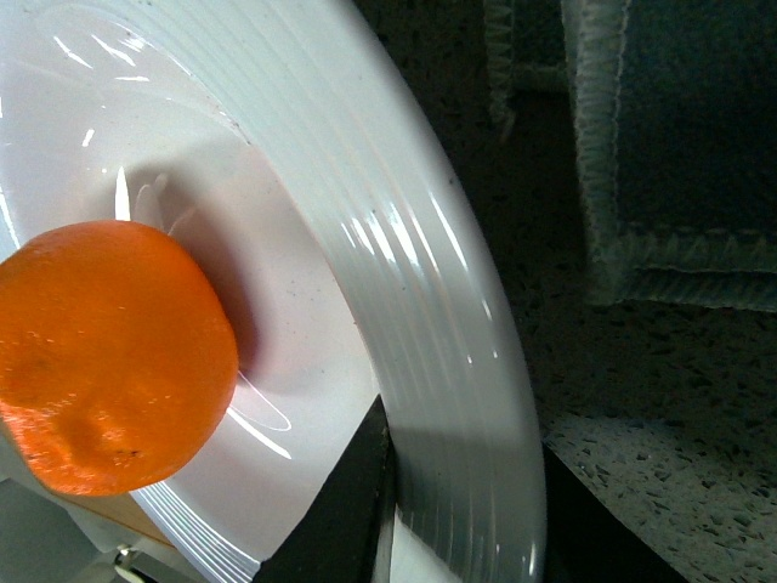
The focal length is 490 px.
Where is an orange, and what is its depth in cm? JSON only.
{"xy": [119, 351], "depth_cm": 11.4}
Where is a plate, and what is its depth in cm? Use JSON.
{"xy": [300, 79], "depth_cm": 6.3}
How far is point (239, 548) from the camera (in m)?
0.180
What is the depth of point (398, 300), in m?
0.070
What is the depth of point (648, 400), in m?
0.098
